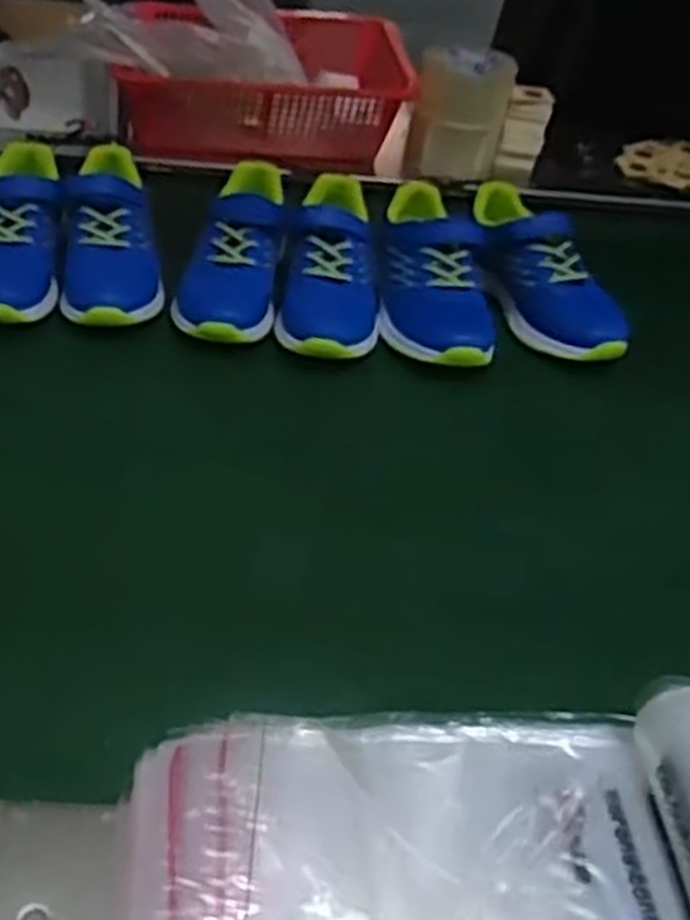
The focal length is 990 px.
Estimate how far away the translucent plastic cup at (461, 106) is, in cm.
117.8
